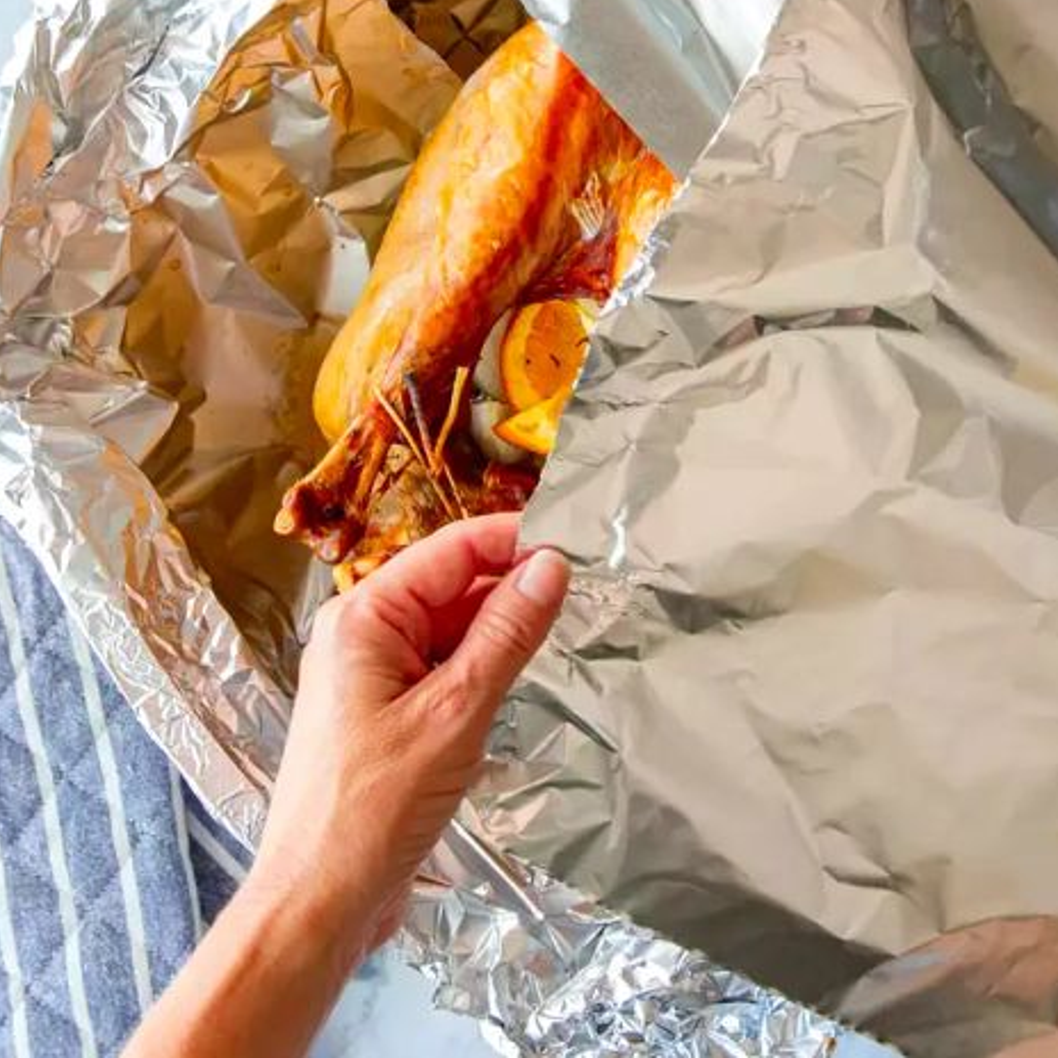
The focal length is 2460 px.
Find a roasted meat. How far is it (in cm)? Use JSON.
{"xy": [450, 297], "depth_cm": 96.5}
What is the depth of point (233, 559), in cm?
105.5
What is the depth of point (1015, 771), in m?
0.799
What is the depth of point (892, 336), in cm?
81.2
